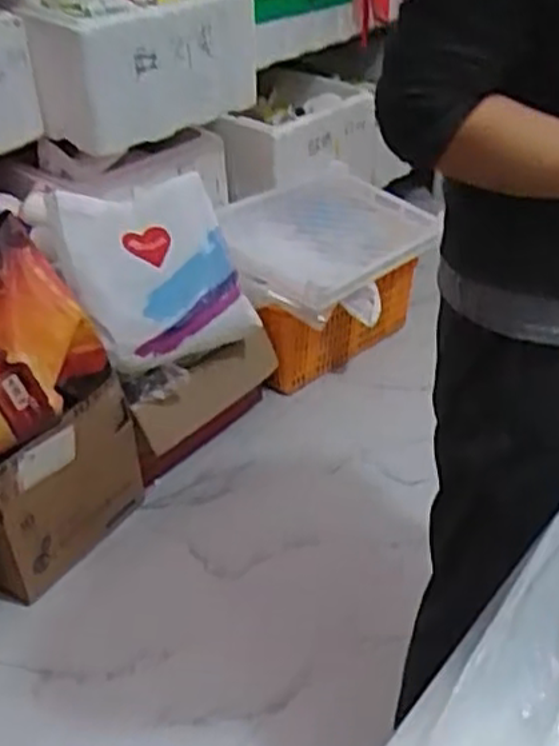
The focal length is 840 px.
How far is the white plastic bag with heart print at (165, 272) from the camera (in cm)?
165.0
